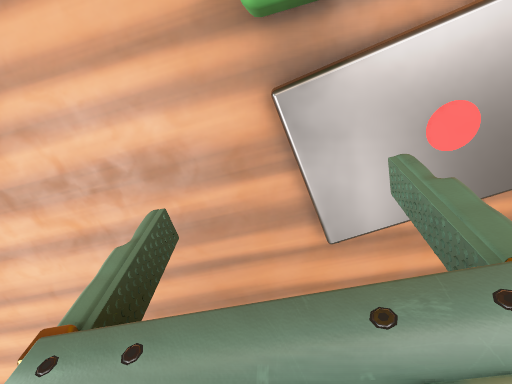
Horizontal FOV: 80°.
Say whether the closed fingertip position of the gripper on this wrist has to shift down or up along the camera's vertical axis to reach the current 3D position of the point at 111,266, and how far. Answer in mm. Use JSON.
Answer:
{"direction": "down", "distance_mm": 25}

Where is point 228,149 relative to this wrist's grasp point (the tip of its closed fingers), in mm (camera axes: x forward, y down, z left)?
(93, -39, 32)

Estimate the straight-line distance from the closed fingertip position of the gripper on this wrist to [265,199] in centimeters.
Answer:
11.2

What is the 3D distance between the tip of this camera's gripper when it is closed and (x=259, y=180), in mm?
106

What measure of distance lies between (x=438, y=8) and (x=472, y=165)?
0.365 feet

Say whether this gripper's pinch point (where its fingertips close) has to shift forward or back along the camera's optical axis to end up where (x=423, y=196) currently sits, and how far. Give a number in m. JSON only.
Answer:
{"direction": "back", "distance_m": 0.046}

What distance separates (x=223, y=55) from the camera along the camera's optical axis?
0.702 ft

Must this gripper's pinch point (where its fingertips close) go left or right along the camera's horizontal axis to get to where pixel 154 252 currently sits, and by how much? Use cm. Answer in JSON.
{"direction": "left", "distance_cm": 5.5}

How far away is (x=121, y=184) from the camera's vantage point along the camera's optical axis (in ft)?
0.87

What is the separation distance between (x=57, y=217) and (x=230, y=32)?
0.744 feet

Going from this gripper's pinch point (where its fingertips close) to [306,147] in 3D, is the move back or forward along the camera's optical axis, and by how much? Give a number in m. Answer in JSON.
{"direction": "forward", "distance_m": 0.071}

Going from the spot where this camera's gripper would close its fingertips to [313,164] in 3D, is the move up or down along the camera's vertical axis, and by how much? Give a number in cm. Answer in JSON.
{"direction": "up", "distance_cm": 2.5}

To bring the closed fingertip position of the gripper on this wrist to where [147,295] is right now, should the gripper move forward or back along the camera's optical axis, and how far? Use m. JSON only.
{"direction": "back", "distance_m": 0.028}

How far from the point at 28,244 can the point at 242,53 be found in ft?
0.90

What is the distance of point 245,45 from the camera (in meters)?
0.21

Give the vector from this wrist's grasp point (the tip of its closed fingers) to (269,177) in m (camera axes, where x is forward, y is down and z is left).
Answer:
(0.103, -0.017, -0.002)

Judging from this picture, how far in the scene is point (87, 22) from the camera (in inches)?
8.19

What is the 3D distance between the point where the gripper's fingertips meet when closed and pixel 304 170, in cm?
8.7

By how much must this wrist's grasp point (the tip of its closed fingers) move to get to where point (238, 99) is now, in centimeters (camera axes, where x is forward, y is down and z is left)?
(7.5, -7.4, 2.2)

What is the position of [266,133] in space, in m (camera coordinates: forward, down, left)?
(0.238, -0.046, -0.008)
